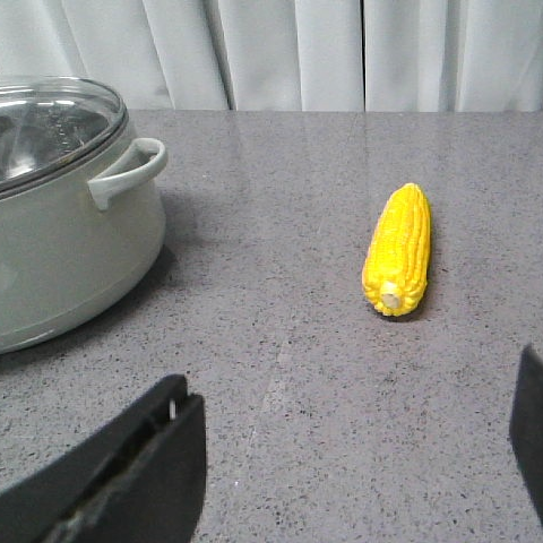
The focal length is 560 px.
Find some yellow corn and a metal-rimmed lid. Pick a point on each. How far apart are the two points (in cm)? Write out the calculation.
Yellow corn: at (396, 263), depth ≈ 42.4 cm
Metal-rimmed lid: at (71, 112), depth ≈ 49.9 cm
Difference in the image plane ≈ 31.2 cm
Depth difference = 49.9 - 42.4 = 7.5 cm
Straight-line distance = √(difference in the image plane² + depth difference²) = √(31.2² + 7.5²) = 32.1 cm
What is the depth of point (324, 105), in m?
0.793
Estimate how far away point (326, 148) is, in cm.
69.6
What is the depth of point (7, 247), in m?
0.366
